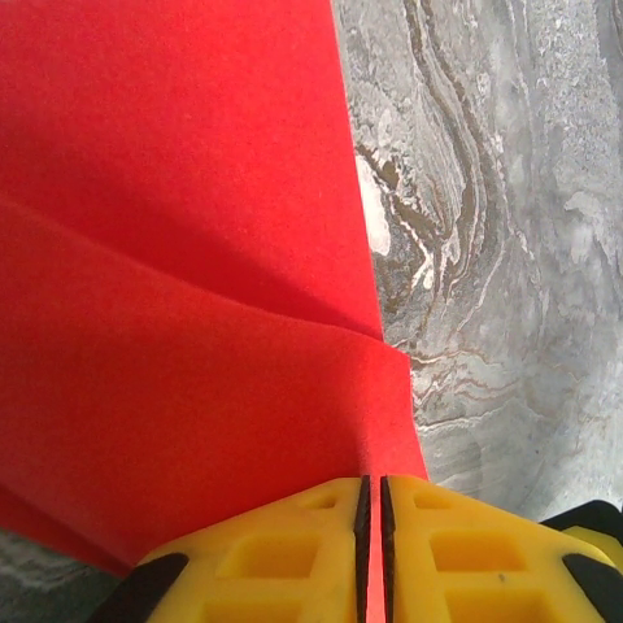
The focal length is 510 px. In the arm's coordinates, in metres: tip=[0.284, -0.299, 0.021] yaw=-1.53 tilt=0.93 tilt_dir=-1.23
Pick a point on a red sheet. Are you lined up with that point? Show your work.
Red sheet: at (169, 362)
Spot straight below the gripper: (337, 487)
Error right in the image ≈ -0.033 m
Error up in the image ≈ 0.034 m
Image right, in the arm's axes = (cos(yaw), sin(yaw)) = (cos(-1.53), sin(-1.53)) = (0.041, -0.999)
Image up, in the arm's axes = (-sin(yaw), cos(yaw)) = (0.999, 0.041)
Move = error right × image right + error up × image up = -0.033 × (0.041, -0.999) + 0.034 × (0.999, 0.041) = (0.033, 0.034) m
New position = tip + move = (0.284, -0.299) + (0.033, 0.034) = (0.317, -0.265) m
Length of the move = √(0.033² + 0.034²) = 0.047 m
Lined up (within 0.02 m)? 0.047 ≥ 0.02, so no
